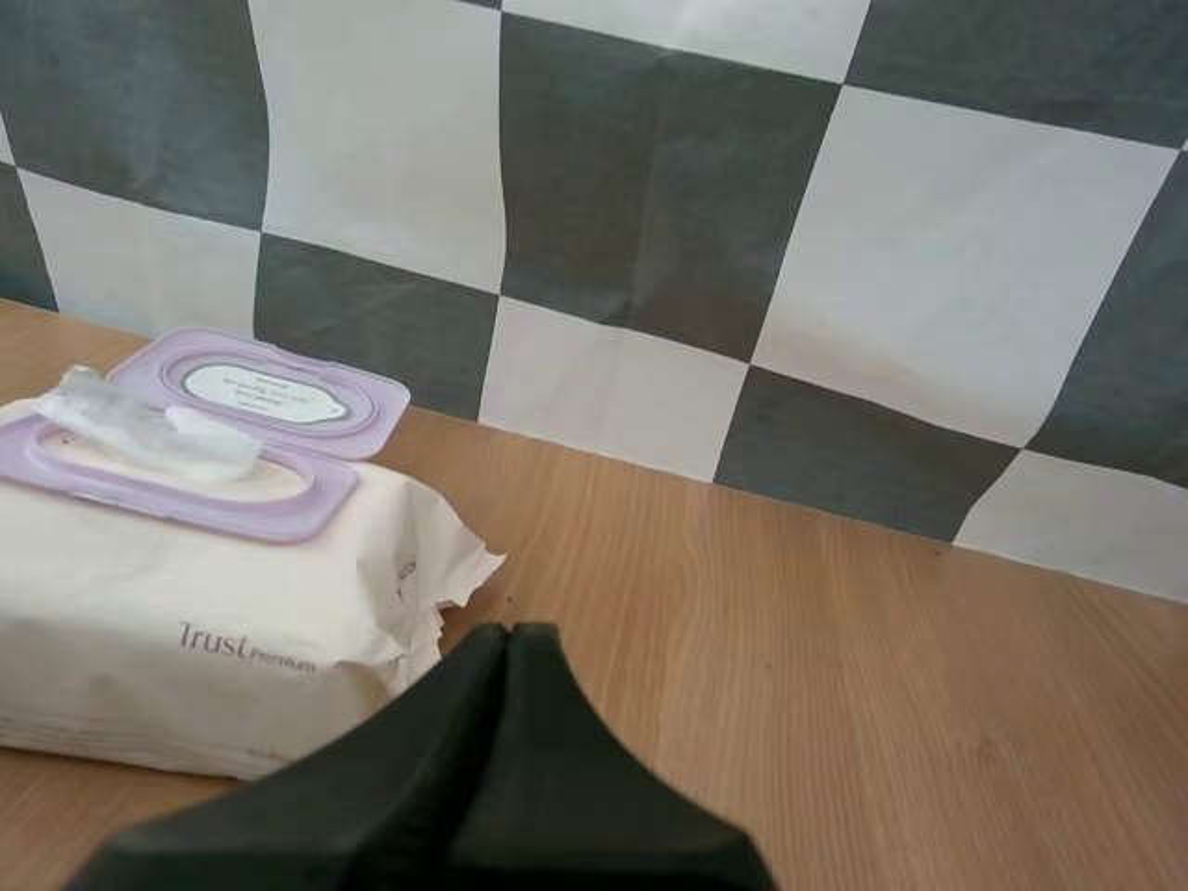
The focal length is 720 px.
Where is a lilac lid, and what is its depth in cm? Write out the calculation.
Location: (303, 403)
Opposite edges: (135, 356), (392, 428)
Span in pixels = √((392 - 135)² + (428 - 356)²) = 267 px
True span ≈ 11.2 cm
Depth = focal length · true span / span in pixels = 720 · 11.2 / 267 = 30.2 cm
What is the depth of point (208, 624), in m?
0.205
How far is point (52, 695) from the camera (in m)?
0.212
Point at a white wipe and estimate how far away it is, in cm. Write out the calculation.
Location: (182, 444)
Opposite edges: (133, 463), (154, 411)
Span in pixels = √((154 - 133)² + (463 - 411)²) = 56 px
True span ≈ 2.0 cm
Depth = focal length · true span / span in pixels = 720 · 2.0 / 56 = 25.7 cm
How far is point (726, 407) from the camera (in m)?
0.444
